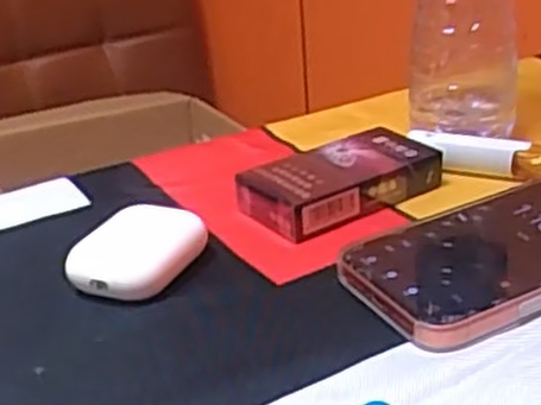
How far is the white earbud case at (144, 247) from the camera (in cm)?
39.4
